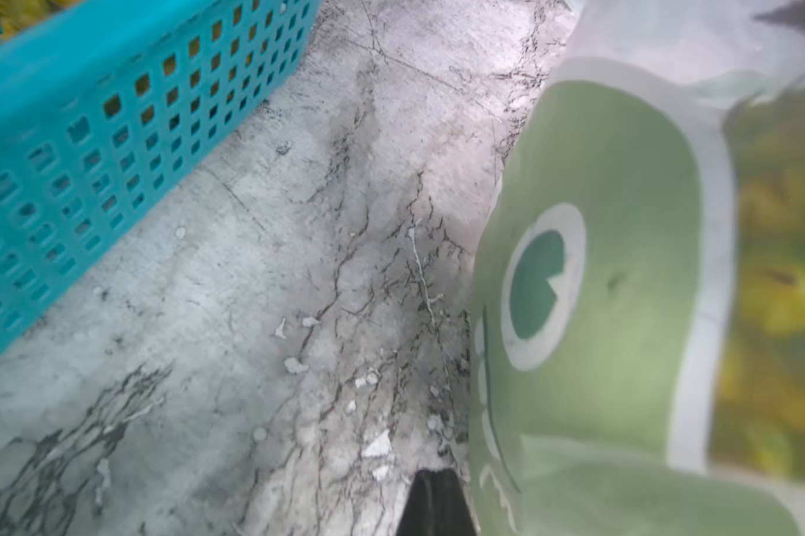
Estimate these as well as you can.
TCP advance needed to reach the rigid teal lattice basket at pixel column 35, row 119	1.4 cm.
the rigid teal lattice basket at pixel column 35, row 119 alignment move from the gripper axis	7.3 cm left, 7.8 cm up.
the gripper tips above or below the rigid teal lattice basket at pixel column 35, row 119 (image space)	Below.
